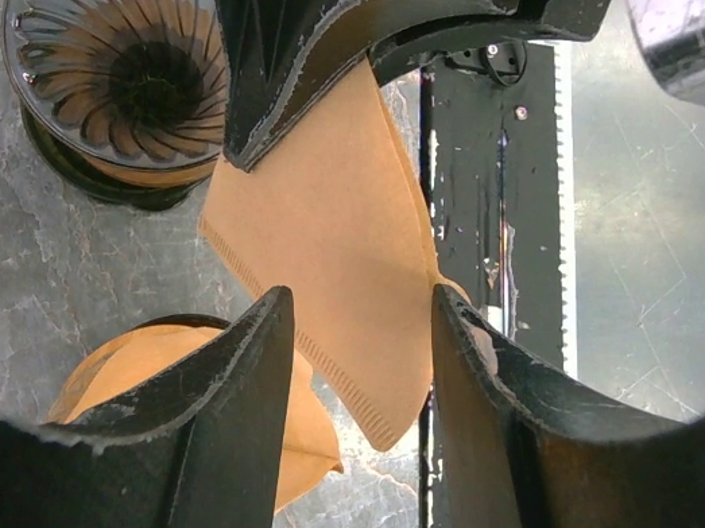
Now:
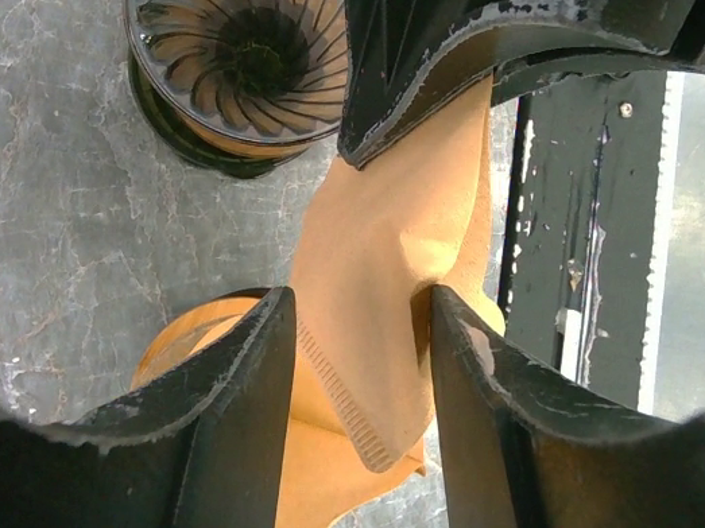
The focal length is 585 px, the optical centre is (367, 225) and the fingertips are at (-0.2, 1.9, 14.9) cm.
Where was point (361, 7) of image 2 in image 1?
[234, 10]
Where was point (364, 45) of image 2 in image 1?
[240, 46]
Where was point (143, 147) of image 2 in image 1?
[49, 189]
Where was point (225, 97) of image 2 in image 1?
[119, 129]
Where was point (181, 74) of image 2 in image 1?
[69, 110]
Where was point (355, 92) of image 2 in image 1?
[235, 94]
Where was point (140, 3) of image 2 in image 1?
[21, 44]
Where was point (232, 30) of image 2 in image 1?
[124, 65]
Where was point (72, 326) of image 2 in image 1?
out of view
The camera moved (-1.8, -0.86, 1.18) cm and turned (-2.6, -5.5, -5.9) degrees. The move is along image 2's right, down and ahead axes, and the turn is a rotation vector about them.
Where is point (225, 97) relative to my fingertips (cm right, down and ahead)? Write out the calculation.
Match in image 1: (119, 129)
Lens distortion: small
Without the rotation = (119, 129) rotated by (2.6, 5.5, 5.9) degrees = (193, 84)
Shift in x = 193 − 225 = -32 px
Pixels from centre = 193 − 367 = -174 px
Depth = (focal length × move right − pixels from centre × move ahead) / shift = (585 × (-1.8) − (-174) × 1.18) / (-32) = (-1053 − (-205.32)) / (-32) = -847.68 / (-32) = 26.5 cm
Right of the camera = (x − centre x) × depth / focal length = (225 − 367) × 26.5 / 585 = -6.4 cm
Down from the camera = (y − centre y) × depth / focal length = (97 − 225) × 26.5 / 585 = -5.8 cm
From the fingertips = (right, down, depth) − fingertips = (-6.4, -5.8, 26.5) − (-0.2, 1.9, 14.9) = (-6.2, -7.7, 11.6) cm
If I closed now, would that point be between the fingertips? no
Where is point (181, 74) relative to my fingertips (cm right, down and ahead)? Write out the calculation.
Match in image 1: (69, 110)
Lens distortion: small
Without the rotation = (69, 110) rotated by (2.6, 5.5, 5.9) degrees = (148, 61)
Shift in x = 148 − 181 = -33 px
Pixels from centre = 148 − 367 = -219 px
Depth = (focal length × move right − pixels from centre × move ahead) / shift = (585 × (-1.8) − (-219) × 1.18) / (-33) = (-1053 − (-258.42)) / (-33) = -794.58 / (-33) = 24.1 cm
Right of the camera = (x − centre x) × depth / focal length = (181 − 367) × 24.1 / 585 = -7.7 cm
Down from the camera = (y − centre y) × depth / focal length = (74 − 225) × 24.1 / 585 = -6.2 cm
From the fingertips = (right, down, depth) − fingertips = (-7.7, -6.2, 24.1) − (-0.2, 1.9, 14.9) = (-7.5, -8.1, 9.2) cm
If I closed now, would that point be between the fingertips? no
